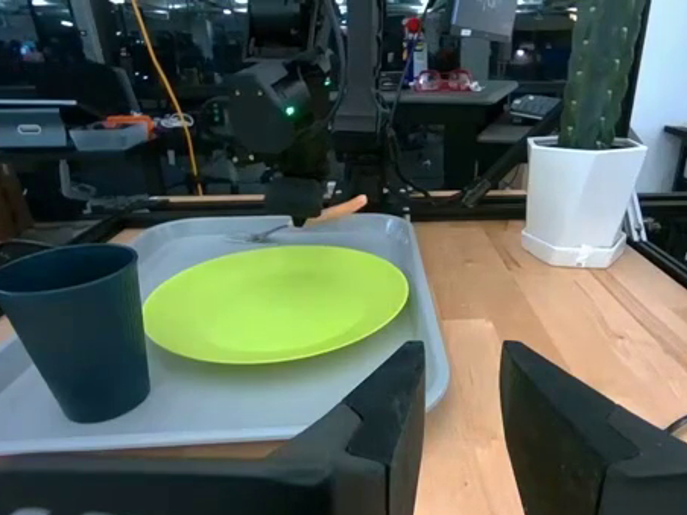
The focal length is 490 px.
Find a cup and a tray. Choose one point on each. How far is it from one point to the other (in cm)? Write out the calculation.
Cup: pixel (93, 312), depth ~ 30.1 cm
Tray: pixel (215, 403), depth ~ 35.4 cm
Difference across the image ~ 8.8 cm
Depth difference = 35.4 - 30.1 = 5.3 cm
Distance = sqrt(difference across the image**2 + depth difference**2) = sqrt(8.8**2 + 5.3**2) = 10.3 cm
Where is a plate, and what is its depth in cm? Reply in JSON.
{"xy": [271, 304], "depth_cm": 48.9}
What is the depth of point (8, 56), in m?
2.604
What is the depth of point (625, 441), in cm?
6.3
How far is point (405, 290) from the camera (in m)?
0.471
